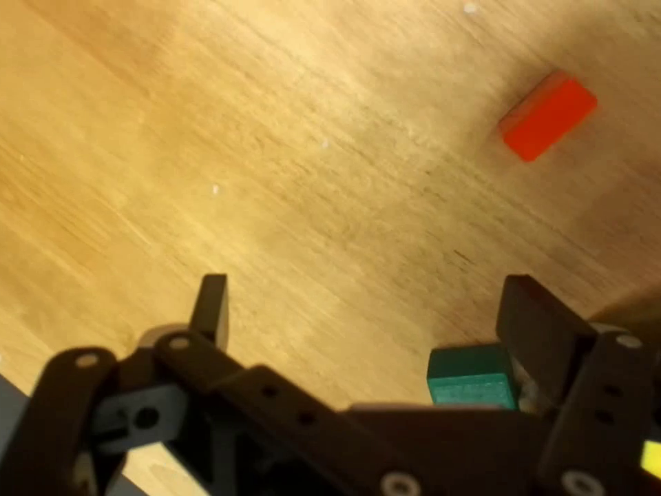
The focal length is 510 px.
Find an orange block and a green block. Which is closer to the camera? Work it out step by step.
Orange block: at (559, 104), depth ≈ 19.6 cm
Green block: at (470, 369), depth ≈ 26.0 cm
Comparison: 19.6 < 26.0
Closer: orange block
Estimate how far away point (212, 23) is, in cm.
26.3
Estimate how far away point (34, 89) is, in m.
0.318
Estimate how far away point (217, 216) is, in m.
0.305
